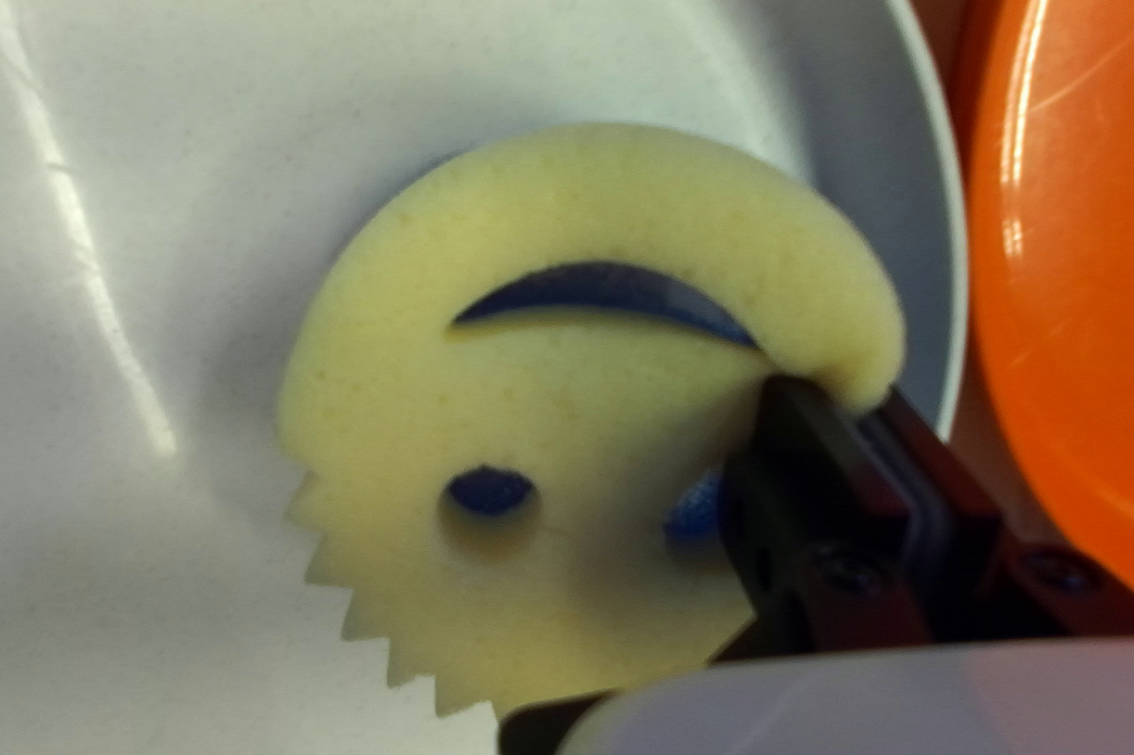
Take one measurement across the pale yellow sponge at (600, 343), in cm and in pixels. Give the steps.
Actual span ≈ 10.3 cm
Opposite edges: (393, 682), (722, 144)
Span in pixels = √((722 − 393)² + (682 − 144)²) = 631 px
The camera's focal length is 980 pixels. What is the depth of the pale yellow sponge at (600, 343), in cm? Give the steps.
Depth = focal length × actual span ÷ span in pixels = 980 × 10.3 ÷ 631 = 16.0 cm
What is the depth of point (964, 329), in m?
0.173
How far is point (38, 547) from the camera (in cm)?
19.6
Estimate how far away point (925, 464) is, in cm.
12.4
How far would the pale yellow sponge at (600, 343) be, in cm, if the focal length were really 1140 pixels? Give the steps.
Depth = focal length × actual span ÷ span in pixels = 1140 × 10.3 ÷ 631 = 18.6 cm
